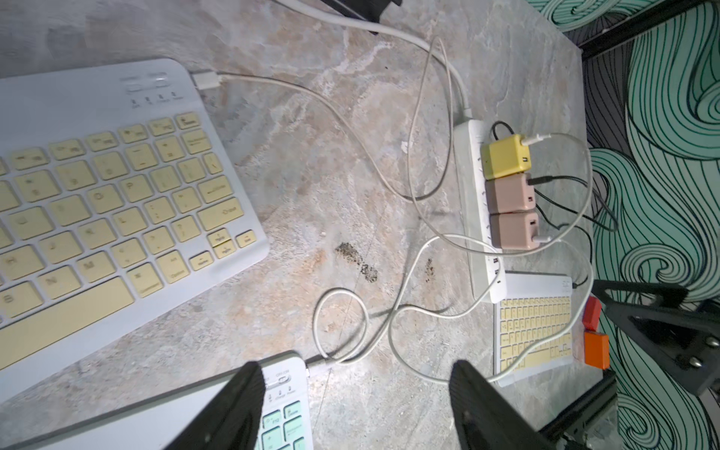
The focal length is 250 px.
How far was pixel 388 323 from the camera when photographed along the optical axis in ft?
0.876

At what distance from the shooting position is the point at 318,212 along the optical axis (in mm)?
241

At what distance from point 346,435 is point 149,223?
0.239m

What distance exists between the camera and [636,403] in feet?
1.844

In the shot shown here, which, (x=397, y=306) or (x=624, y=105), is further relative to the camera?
(x=624, y=105)

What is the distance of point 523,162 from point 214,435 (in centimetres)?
35.9

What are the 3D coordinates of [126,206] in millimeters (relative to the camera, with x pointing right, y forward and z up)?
(-155, 171, 15)

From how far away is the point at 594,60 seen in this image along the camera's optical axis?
24.25 inches

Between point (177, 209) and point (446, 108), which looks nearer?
point (177, 209)

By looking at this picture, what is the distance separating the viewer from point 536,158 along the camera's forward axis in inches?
17.75

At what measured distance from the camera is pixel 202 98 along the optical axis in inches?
7.81

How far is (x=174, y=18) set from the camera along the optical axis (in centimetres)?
19.5

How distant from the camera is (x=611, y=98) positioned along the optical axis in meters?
0.593

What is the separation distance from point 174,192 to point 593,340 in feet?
2.364

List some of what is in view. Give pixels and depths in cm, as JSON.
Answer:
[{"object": "yellow keyboard", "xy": [108, 201], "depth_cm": 16.6}, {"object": "yellow charger", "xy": [504, 156], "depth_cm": 31.0}, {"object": "white plug", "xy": [317, 365], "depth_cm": 22.5}]

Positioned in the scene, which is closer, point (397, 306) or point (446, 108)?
point (397, 306)

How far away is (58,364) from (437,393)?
1.079 feet

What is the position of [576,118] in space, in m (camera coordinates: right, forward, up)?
(0.484, 0.552, 0.227)
